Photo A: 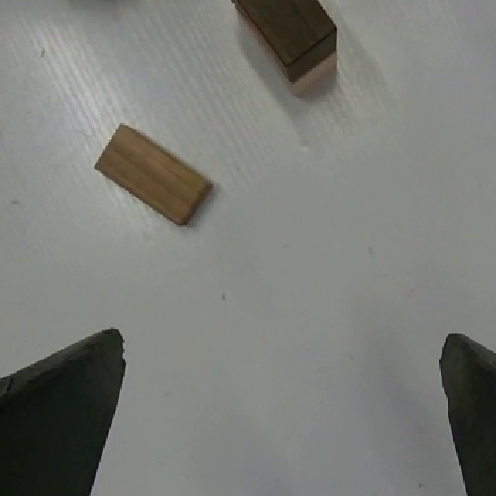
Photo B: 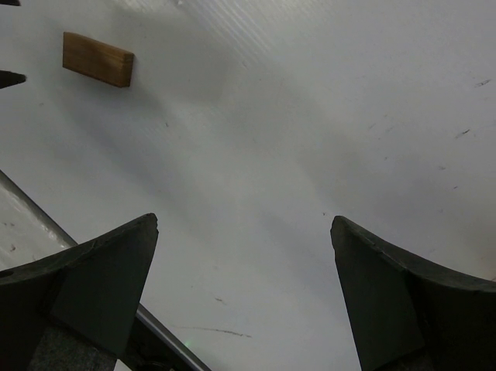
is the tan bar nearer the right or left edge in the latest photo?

left

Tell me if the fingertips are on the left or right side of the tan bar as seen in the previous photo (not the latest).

right

